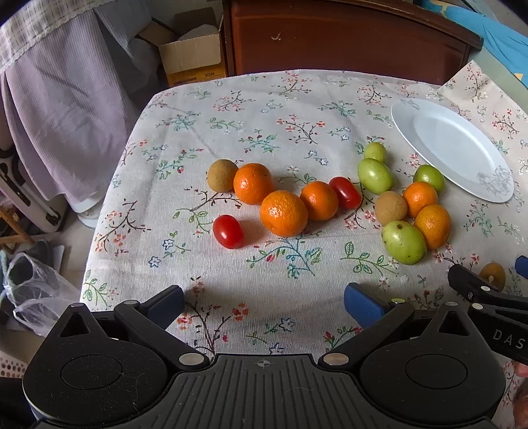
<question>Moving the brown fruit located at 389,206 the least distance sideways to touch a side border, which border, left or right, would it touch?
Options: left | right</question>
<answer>right</answer>
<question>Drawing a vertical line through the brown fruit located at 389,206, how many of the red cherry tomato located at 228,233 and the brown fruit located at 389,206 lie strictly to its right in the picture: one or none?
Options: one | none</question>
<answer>none</answer>
